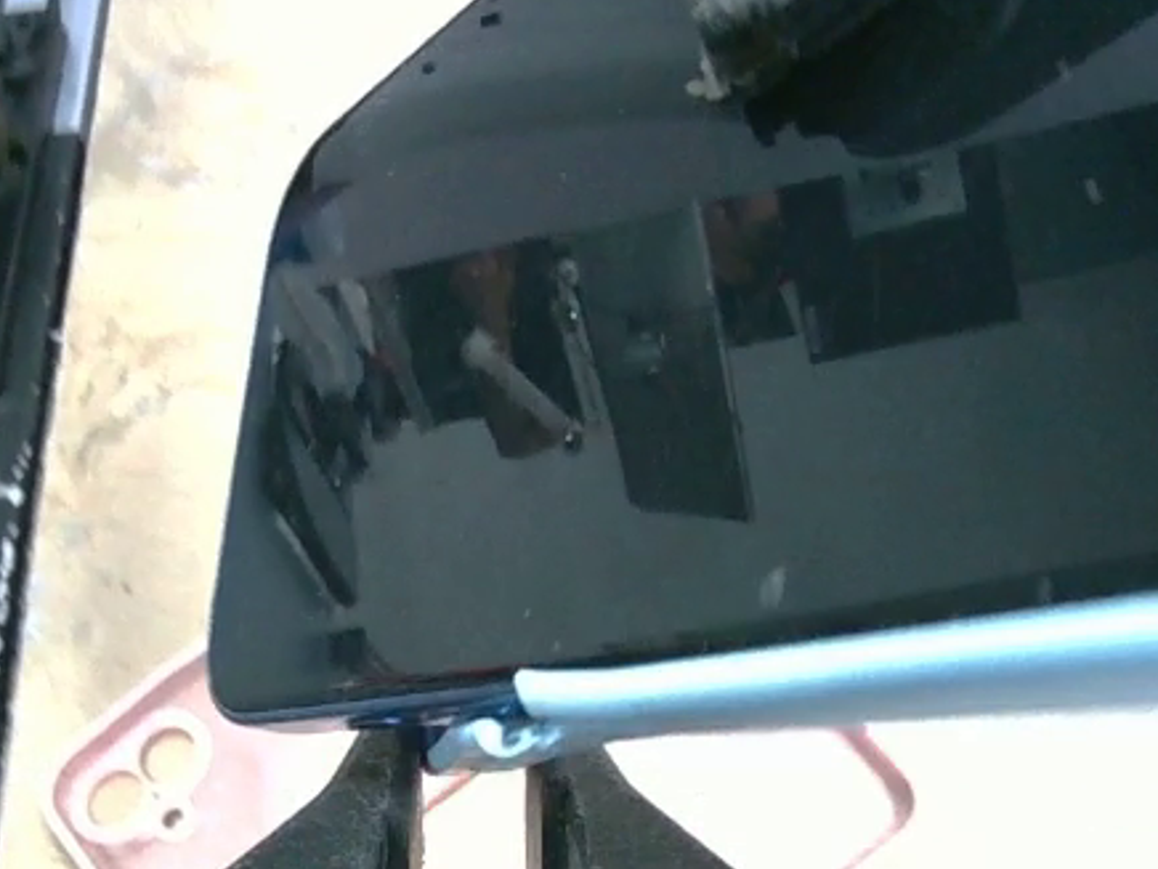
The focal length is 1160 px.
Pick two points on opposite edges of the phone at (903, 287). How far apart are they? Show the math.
Actual span ≈ 4.4 cm
Opposite edges: (903, 19), (903, 716)
Span in pixels = 716 − 19 = 697 px
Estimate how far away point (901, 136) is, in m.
0.07
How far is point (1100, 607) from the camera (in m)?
0.06
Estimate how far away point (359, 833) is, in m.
0.10
